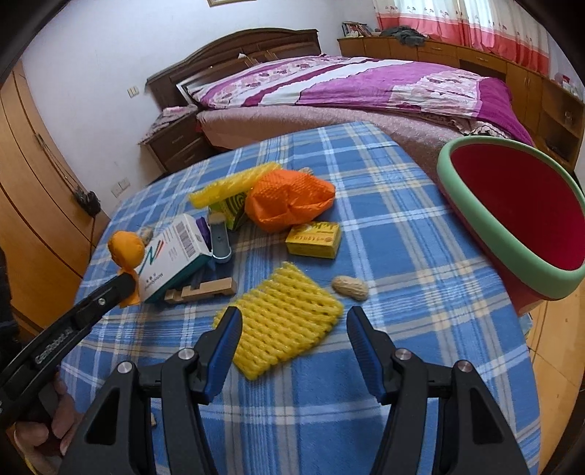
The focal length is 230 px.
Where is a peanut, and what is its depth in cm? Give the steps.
Location: (348, 288)
Edge pixels: (331, 280), (369, 293)
Size in pixels = √((369 - 331)² + (293 - 280)²) = 40 px
Real size ≈ 2.9 cm
Depth = focal length × real size / size in pixels = 230 × 2.9 / 40 = 16.7 cm
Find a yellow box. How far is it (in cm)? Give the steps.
Location: (314, 239)
Edge pixels: (311, 257), (315, 221)
Size in pixels = √((315 - 311)² + (257 - 221)²) = 36 px
Real size ≈ 3.0 cm
Depth = focal length × real size / size in pixels = 230 × 3.0 / 36 = 19.2 cm
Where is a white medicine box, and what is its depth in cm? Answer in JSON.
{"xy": [172, 259], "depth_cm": 18.3}
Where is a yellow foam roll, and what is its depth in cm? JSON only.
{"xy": [234, 183], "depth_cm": 19.2}
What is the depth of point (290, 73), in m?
1.377
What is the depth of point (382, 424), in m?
0.098
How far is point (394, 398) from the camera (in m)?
0.062
